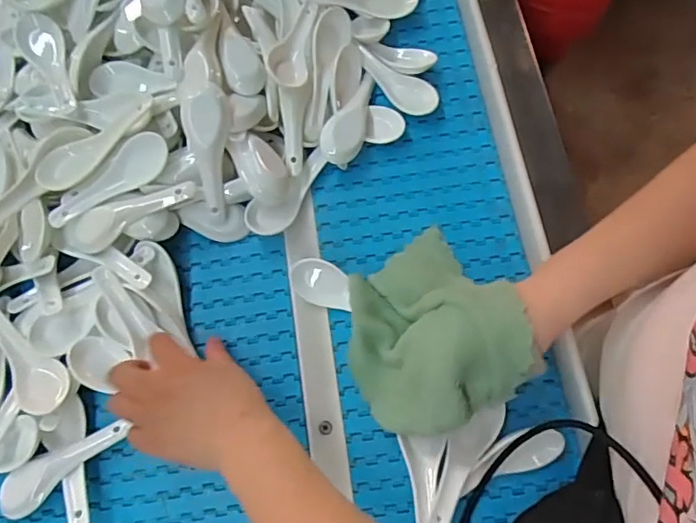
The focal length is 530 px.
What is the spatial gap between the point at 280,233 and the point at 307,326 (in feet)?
0.300

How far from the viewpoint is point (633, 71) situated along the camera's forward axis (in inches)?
62.01

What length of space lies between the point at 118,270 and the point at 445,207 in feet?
0.997

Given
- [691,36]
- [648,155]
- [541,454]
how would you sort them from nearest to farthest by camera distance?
1. [541,454]
2. [648,155]
3. [691,36]

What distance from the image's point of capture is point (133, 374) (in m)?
0.395

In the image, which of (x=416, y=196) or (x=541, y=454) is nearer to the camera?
(x=541, y=454)

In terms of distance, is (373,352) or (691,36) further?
(691,36)

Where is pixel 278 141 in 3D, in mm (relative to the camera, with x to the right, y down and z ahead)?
(-68, -118, 526)

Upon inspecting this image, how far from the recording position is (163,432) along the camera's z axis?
374 millimetres

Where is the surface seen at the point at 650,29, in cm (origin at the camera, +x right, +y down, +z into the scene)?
(88.2, -67.4, 155.8)

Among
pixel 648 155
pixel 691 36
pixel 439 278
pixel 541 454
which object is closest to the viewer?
pixel 541 454

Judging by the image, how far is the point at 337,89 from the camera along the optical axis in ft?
1.763

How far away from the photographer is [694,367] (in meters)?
0.267

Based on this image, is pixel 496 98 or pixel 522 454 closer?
pixel 522 454

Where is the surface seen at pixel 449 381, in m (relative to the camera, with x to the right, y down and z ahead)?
(0.074, 0.088, 0.389)

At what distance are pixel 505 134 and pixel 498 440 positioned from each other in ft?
0.912

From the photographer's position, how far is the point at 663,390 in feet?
1.119

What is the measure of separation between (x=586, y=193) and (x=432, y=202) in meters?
1.069

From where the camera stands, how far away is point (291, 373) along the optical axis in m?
0.470

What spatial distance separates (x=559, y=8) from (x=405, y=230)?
3.525ft

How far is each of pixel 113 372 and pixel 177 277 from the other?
114mm

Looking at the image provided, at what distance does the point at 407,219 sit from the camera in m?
0.515

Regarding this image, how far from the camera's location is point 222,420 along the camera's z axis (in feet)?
1.222
